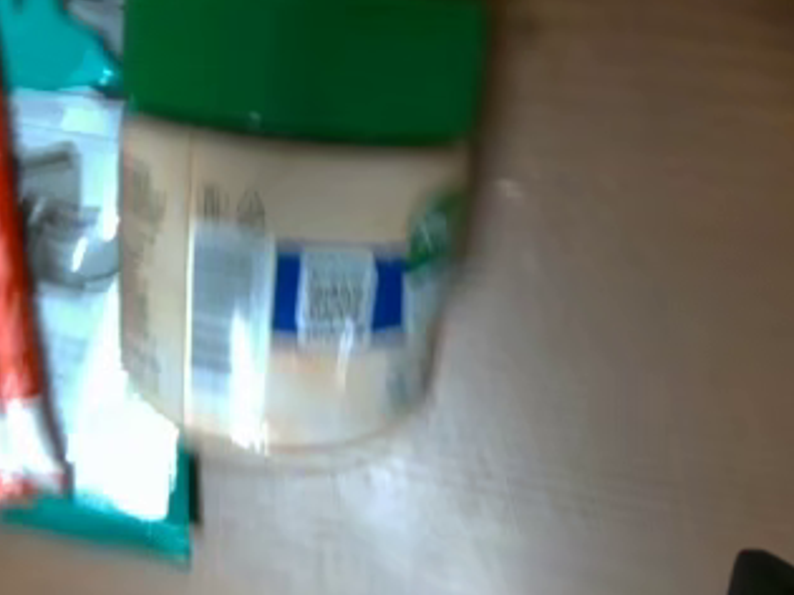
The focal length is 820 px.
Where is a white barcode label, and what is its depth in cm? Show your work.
Position in the image: (230, 253)
Edge pixels: (189, 322), (267, 326)
Size in pixels = sqrt((267 - 189)^2 + (326 - 322)^2) = 78 px
Physical size: about 1.4 cm
Depth = focal length * physical size / size in pixels = 820 * 1.4 / 78 = 14.7 cm
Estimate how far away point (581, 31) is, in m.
0.174
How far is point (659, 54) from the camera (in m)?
0.172
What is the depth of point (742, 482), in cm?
20.3
